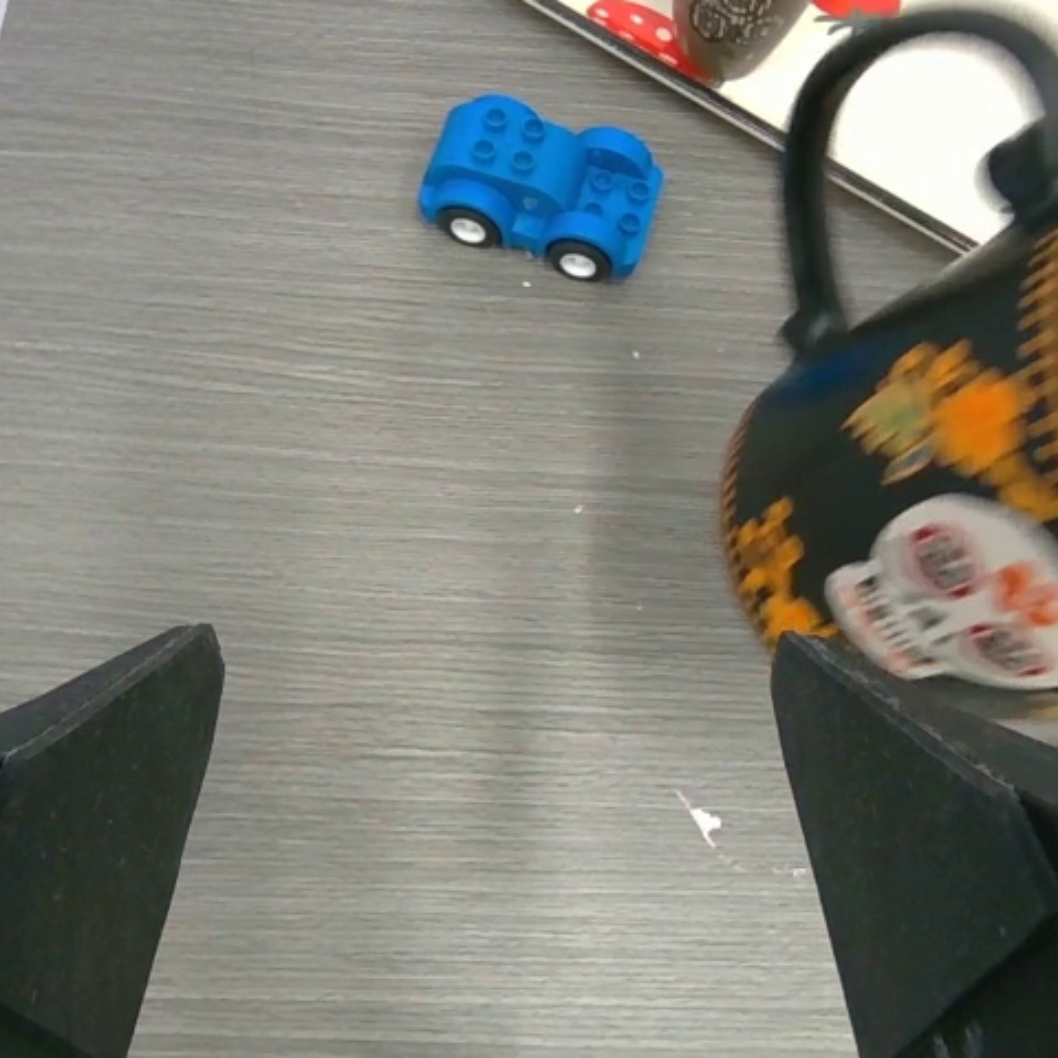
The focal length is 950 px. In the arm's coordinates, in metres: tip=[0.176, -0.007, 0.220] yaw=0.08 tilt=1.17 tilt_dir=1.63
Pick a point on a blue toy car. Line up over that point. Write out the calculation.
Blue toy car: pixel (541, 188)
Going straight down, the gripper lands at: (469, 752)
Error right in the picture ≈ 0.025 m
Error up in the picture ≈ 0.215 m
Picture right, in the arm's axes = (cos(yaw), sin(yaw)) = (cos(0.08), sin(0.08)) = (0.997, 0.080)
Picture up, in the arm's axes = (-sin(yaw), cos(yaw)) = (-0.080, 0.997)
Move = error right × picture right + error up × picture up = 0.025 × (0.997, 0.080) + 0.215 × (-0.080, 0.997) = (0.008, 0.216) m
Target = tip + move = (0.176, -0.007) + (0.008, 0.216) = (0.184, 0.209) m
Distance to move = √(0.008² + 0.216²) = 0.216 m
Lined up already (within 0.02 m)? 0.216 ≥ 0.02, so no
